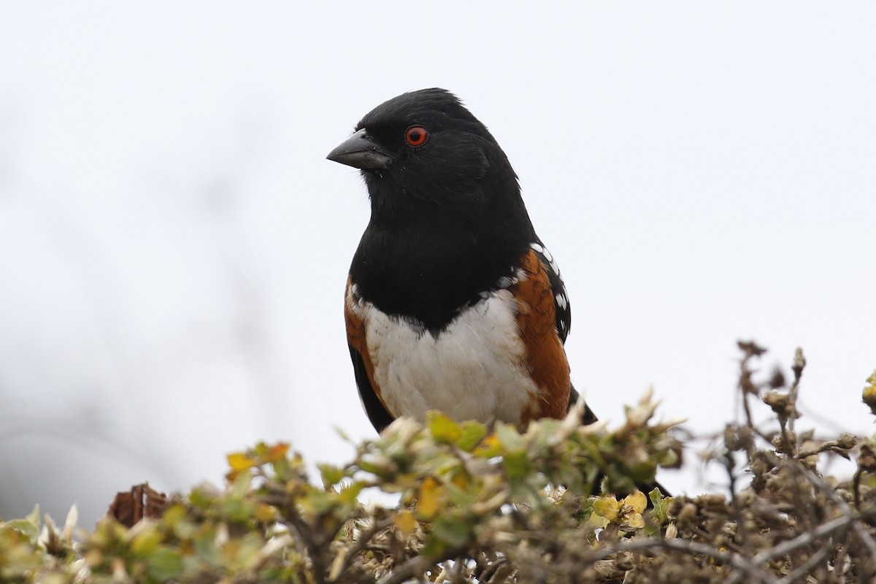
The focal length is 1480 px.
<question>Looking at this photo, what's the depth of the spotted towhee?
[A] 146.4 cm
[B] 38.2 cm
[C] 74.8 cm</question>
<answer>[B] 38.2 cm</answer>
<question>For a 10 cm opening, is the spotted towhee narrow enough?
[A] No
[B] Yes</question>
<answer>[B] Yes</answer>
